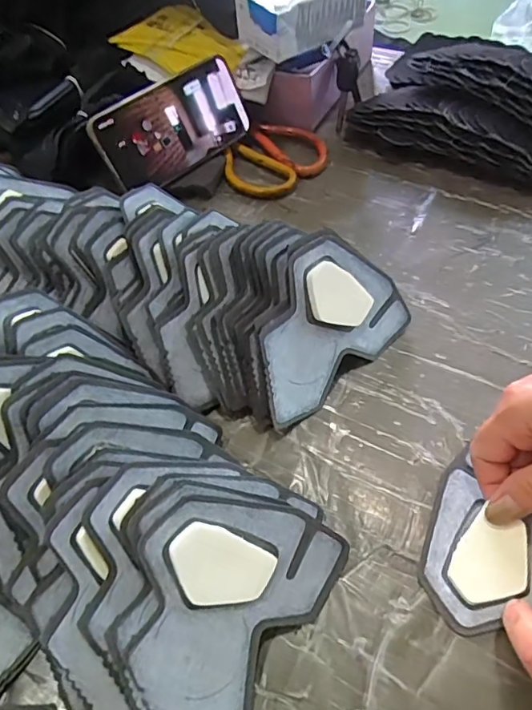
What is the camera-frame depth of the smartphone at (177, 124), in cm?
46.5
